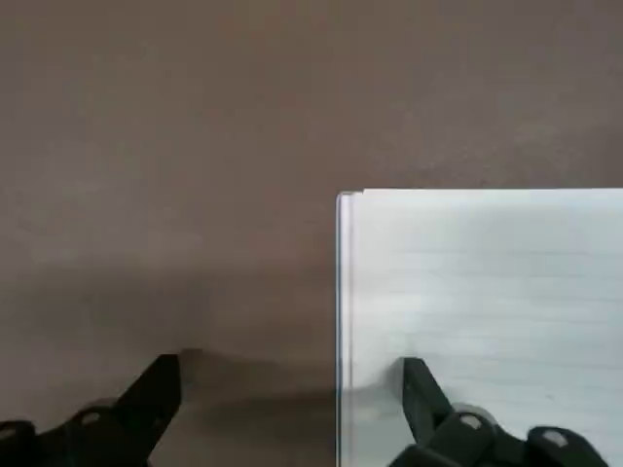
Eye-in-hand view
How far does the notebook near (494, 286) sit from the gripper fingertips?
A. 35.9 centimeters B. 8.5 centimeters C. 4.1 centimeters D. 17.5 centimeters
B
